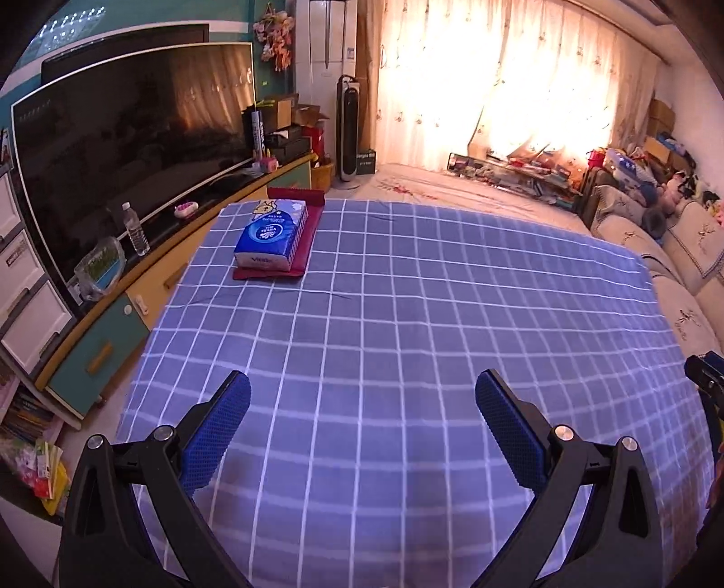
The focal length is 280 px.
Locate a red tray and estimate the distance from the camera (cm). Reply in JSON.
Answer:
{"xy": [303, 253], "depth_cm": 25.8}

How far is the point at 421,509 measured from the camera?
11.5 centimetres

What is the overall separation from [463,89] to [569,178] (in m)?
1.240

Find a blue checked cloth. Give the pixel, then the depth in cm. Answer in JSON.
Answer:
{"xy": [407, 326], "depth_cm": 20.9}

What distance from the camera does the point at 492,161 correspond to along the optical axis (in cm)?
206.3

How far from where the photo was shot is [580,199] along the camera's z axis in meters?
1.759

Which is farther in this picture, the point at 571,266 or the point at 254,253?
the point at 571,266

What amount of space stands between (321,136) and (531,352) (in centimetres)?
216.7

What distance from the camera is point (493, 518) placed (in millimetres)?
106

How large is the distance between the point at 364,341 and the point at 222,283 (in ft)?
0.465

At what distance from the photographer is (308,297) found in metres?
0.226

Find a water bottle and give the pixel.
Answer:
(135, 229)

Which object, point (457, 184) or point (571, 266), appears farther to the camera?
point (457, 184)

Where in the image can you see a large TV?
(127, 149)

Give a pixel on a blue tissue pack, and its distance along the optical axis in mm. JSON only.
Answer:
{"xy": [272, 235], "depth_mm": 236}

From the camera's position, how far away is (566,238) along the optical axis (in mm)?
289

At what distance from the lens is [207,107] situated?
1.115 m

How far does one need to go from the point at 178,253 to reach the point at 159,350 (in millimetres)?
1057

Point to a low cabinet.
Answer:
(104, 335)

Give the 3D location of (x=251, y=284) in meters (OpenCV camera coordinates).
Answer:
(-0.095, -0.012, 0.235)

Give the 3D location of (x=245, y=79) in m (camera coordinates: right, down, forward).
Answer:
(-0.707, -1.371, 1.234)

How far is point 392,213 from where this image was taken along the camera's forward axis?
0.295 meters

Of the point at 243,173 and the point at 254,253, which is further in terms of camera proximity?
the point at 243,173
